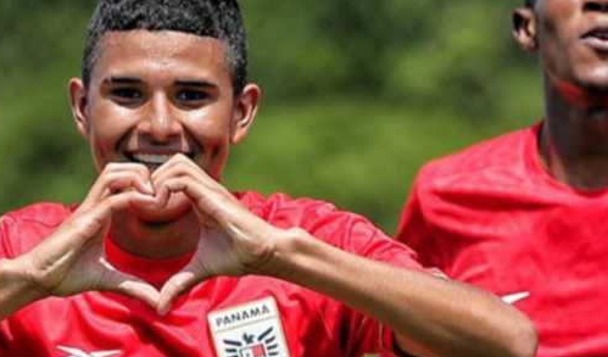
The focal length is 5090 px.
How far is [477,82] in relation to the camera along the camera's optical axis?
104ft

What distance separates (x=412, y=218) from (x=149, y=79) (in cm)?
375

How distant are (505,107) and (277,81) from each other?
1435 mm

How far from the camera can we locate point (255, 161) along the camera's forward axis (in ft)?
95.5

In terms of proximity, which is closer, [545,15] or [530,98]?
[545,15]

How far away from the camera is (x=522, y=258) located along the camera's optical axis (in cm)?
1551

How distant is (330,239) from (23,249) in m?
0.77

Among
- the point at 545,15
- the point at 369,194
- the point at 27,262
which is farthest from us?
the point at 369,194

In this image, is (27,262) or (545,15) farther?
(545,15)

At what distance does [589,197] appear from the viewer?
1558 cm

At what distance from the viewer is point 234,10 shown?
13.2 meters

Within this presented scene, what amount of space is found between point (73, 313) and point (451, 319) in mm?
1171

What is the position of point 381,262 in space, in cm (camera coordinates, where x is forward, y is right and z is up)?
(1217, 19, -20)

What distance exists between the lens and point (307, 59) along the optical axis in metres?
32.0

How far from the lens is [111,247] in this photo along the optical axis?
1285 cm

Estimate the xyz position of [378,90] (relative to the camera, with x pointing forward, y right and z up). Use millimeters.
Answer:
(32371, 473, 558)

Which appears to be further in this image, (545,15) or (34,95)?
(34,95)

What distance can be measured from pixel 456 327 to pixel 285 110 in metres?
18.9

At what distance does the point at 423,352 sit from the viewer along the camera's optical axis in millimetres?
12358

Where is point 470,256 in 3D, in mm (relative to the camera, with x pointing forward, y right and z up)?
(15660, 514, -240)

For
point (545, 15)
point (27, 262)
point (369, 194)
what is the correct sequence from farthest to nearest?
point (369, 194) > point (545, 15) > point (27, 262)

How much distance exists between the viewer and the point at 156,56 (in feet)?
41.4

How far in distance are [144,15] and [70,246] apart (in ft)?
4.02
